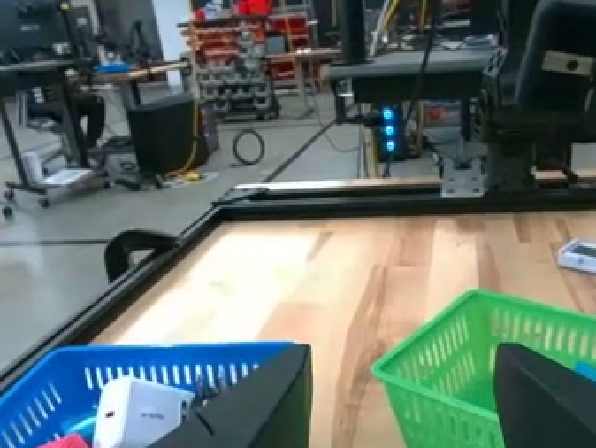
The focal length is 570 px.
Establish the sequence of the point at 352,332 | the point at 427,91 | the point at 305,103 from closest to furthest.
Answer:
the point at 352,332 < the point at 427,91 < the point at 305,103

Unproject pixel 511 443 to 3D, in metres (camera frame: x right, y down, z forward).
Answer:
(0.036, 0.037, 0.092)

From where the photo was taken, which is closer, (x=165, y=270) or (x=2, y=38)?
(x=165, y=270)

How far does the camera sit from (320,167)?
3956 mm

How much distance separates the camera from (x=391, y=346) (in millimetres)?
411

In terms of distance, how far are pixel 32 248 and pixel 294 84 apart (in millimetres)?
2672

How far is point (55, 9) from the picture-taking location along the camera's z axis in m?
3.991

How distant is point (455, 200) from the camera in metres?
0.662

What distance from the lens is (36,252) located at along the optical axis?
3.391 metres

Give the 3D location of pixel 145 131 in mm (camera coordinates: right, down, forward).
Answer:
(-1062, -644, 4242)

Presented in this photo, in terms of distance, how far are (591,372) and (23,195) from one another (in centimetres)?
486.3

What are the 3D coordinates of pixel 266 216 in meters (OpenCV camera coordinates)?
(-0.038, -0.008, 0.732)

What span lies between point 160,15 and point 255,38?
2.545 feet

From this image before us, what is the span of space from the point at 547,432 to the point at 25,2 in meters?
4.418

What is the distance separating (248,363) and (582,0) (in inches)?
10.02

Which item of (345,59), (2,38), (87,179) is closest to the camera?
(345,59)

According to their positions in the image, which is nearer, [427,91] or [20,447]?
[20,447]

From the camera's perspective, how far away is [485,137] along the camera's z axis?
2.102ft

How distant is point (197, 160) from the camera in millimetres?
4516

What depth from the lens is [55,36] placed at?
13.157 feet

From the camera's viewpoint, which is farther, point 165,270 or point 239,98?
point 239,98

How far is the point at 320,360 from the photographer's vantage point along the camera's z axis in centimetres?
40.6

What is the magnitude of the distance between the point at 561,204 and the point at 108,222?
345.7 centimetres
